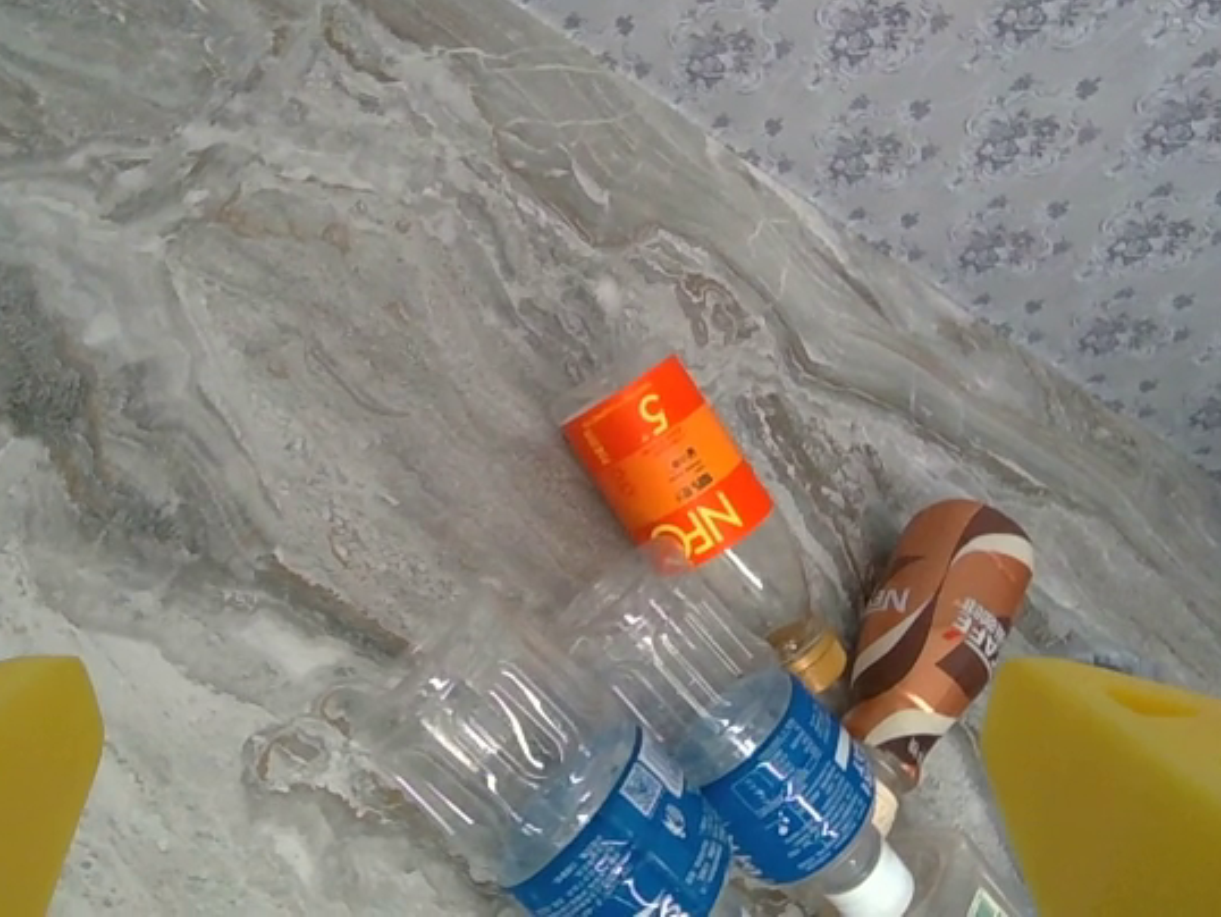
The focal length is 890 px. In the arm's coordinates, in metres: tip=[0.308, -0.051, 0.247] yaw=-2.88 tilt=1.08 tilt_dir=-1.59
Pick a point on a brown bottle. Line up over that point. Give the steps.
Brown bottle: pixel (940, 611)
Spot straight below the gripper: (182, 848)
Gap right in the image: about 0.291 m
Gap up in the image: about 0.100 m
Image right, in the arm's axes = (cos(yaw), sin(yaw)) = (cos(-2.88), sin(-2.88)) = (-0.966, -0.259)
Image up, in the arm's axes = (-sin(yaw), cos(yaw)) = (0.259, -0.966)
Move = gap right * image right + gap up * image up = 0.291 * (-0.966, -0.259) + 0.100 * (0.259, -0.966) = (-0.255, -0.172) m
Target = tip + move = (0.308, -0.051) + (-0.255, -0.172) = (0.053, -0.223) m
Distance to move = sqrt((-0.255)^2 + (-0.172)^2) = 0.308 m
Already lined up (within 0.02 m)? 0.308 >= 0.02, so no
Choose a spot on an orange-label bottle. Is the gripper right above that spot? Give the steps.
Orange-label bottle: pixel (675, 475)
Spot straight below the gripper: (182, 848)
Gap right in the image: about 0.151 m
Gap up in the image: about 0.134 m
Image right, in the arm's axes = (cos(yaw), sin(yaw)) = (cos(-2.88), sin(-2.88)) = (-0.966, -0.259)
Image up, in the arm's axes = (-sin(yaw), cos(yaw)) = (0.259, -0.966)
Move = gap right * image right + gap up * image up = 0.151 * (-0.966, -0.259) + 0.134 * (0.259, -0.966) = (-0.111, -0.169) m
Target = tip + move = (0.308, -0.051) + (-0.111, -0.169) = (0.197, -0.220) m
Distance to move = sqrt((-0.111)^2 + (-0.169)^2) = 0.202 m
Lined up (within 0.02 m)? 0.202 >= 0.02, so no
